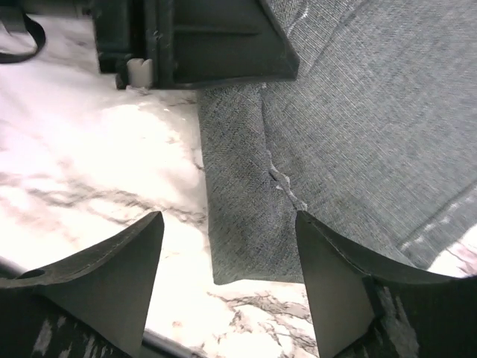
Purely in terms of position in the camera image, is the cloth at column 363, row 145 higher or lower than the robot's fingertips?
higher
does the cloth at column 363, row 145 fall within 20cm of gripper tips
yep
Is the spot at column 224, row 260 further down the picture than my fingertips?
yep
